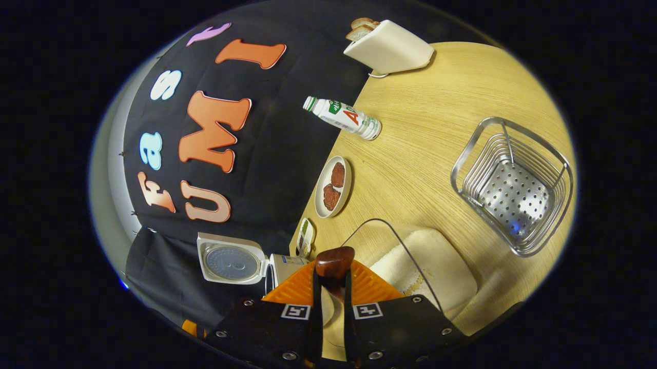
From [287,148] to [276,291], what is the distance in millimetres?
685

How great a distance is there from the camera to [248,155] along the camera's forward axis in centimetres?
65.3

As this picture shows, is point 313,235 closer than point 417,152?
No

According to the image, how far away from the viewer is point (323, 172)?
0.582 meters

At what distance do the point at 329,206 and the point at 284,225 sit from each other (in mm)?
594

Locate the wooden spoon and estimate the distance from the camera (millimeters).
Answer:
[334, 262], 106 millimeters

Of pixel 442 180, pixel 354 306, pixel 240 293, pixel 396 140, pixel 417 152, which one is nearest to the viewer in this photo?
pixel 354 306

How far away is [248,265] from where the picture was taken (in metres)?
0.450

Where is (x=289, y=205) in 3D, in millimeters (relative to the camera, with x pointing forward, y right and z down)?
(885, -224, 110)

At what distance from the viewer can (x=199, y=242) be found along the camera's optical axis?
338 millimetres

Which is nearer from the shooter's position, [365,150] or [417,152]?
[417,152]

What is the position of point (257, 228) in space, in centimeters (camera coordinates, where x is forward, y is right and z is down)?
(96.8, -47.5, 30.1)

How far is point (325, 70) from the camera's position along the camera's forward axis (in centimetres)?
51.8

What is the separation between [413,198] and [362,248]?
163 millimetres

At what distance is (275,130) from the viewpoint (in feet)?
2.054

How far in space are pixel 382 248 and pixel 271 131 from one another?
2.077ft

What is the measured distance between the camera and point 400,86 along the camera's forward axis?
318 millimetres

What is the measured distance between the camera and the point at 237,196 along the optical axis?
757 mm

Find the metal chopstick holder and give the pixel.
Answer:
[513,187]
